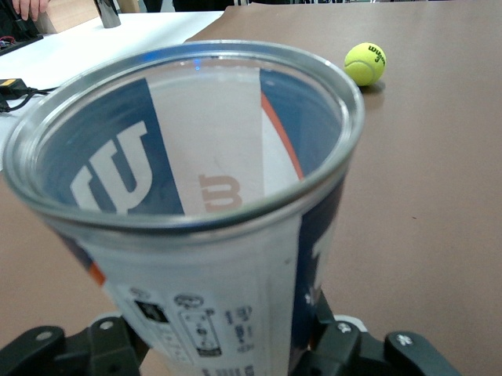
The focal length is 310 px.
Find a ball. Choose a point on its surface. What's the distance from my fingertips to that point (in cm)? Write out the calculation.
Where the fingertips would meet: at (234, 306), depth ≈ 16.4 cm
Ball: at (365, 60), depth ≈ 49.4 cm
Forward = object depth - fingertip depth = 49.4 - 16.4 = 33.0 cm
Right of the fingertips ≈ 19.3 cm
Down from the fingertips ≈ -27.6 cm
Total distance = sqrt(forward^2 + right^2 + down^2) = sqrt(33.0^2 + 19.3^2 + (-27.6)^2) = 47.2 cm
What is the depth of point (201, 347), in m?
0.094
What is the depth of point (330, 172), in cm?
7.3
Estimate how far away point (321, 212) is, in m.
0.076
